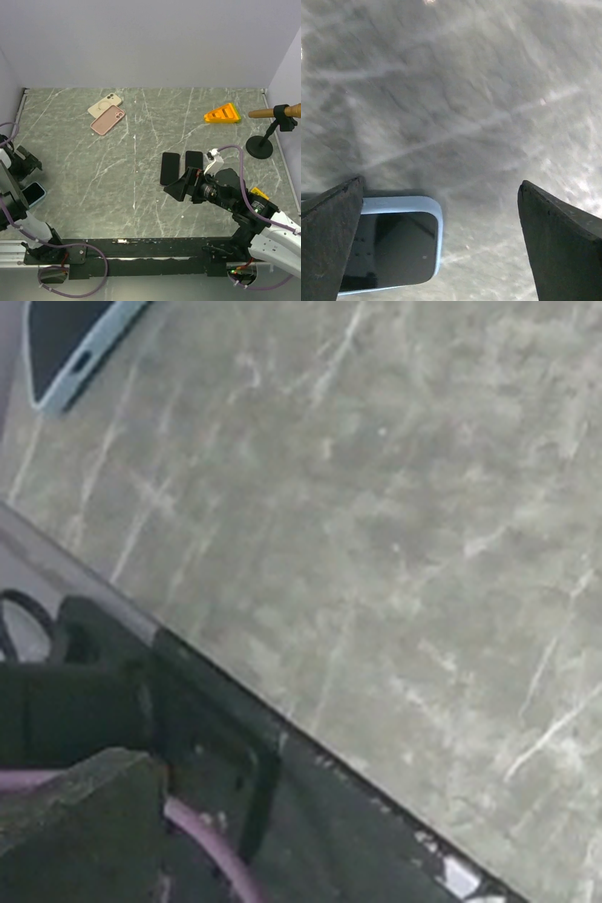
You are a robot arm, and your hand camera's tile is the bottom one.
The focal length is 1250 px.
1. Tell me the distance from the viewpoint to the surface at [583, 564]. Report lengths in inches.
14.4 in
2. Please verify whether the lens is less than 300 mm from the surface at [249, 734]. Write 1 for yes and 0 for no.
0
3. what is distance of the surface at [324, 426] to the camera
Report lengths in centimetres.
48.9 cm
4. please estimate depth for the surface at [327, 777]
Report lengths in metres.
0.466 m
